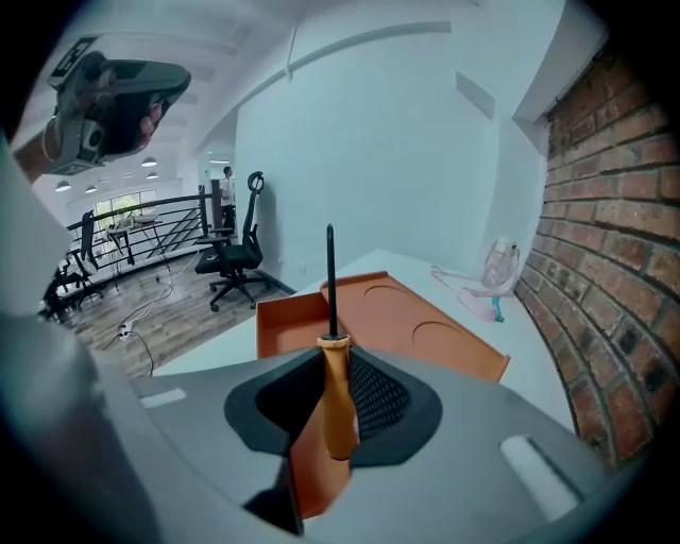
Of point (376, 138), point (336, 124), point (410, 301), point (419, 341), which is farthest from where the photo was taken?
point (336, 124)

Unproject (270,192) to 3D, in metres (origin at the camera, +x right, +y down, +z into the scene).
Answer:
(-0.612, -0.691, 1.302)

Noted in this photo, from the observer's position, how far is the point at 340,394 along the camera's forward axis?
9.8 centimetres

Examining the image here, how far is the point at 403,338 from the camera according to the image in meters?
0.171

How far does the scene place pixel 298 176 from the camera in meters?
1.075

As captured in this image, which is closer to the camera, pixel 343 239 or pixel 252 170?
pixel 343 239

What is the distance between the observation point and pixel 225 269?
1.163 m

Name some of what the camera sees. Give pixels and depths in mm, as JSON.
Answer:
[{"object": "container", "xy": [395, 320], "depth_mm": 199}, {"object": "screwdriver", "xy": [338, 396], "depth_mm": 98}]

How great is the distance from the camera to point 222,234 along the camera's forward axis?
1454mm

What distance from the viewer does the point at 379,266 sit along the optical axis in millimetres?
547

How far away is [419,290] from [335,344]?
1.250ft

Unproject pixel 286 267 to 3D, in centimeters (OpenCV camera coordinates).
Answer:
(-48.7, -2.1, 145.9)

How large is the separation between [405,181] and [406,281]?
1.765 ft

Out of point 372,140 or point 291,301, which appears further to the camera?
point 372,140

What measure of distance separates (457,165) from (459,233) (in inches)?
12.20

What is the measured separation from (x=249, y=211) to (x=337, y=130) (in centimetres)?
86.4

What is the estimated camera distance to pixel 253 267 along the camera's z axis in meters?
1.339

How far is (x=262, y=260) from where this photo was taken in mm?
1682
